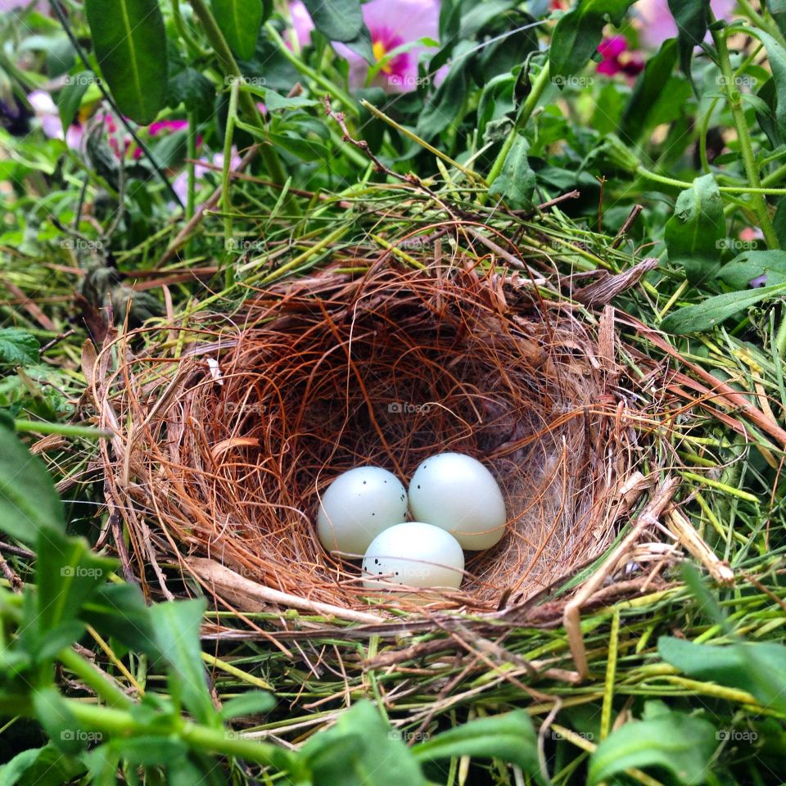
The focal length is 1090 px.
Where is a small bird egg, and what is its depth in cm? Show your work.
Position in the image: (413, 557)
Edges: (363, 559), (463, 556)
Span in the image = sqrt((463 - 363)^2 + (559 - 556)^2) = 100 px
Physical span ≈ 2.0 cm
Depth = focal length * physical span / span in the image = 1090 * 2.0 / 100 = 21.8 cm
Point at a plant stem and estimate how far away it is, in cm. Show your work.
Position in the image: (744, 142)
Edges: (716, 30), (770, 246)
Span in the image = sqrt((770 - 716)^2 + (246 - 30)^2) = 223 px
Physical span ≈ 4.4 cm
Depth = focal length * physical span / span in the image = 1090 * 4.4 / 223 = 21.5 cm
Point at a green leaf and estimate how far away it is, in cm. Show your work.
Position in the image: (489, 743)
Edges: (412, 749), (536, 741)
Span in the image = sqrt((536 - 412)^2 + (749 - 741)^2) = 124 px
Physical span ≈ 1.7 cm
Depth = focal length * physical span / span in the image = 1090 * 1.7 / 124 = 14.9 cm
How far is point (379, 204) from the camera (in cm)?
23.3
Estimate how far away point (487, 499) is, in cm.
22.7
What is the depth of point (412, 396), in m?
0.247
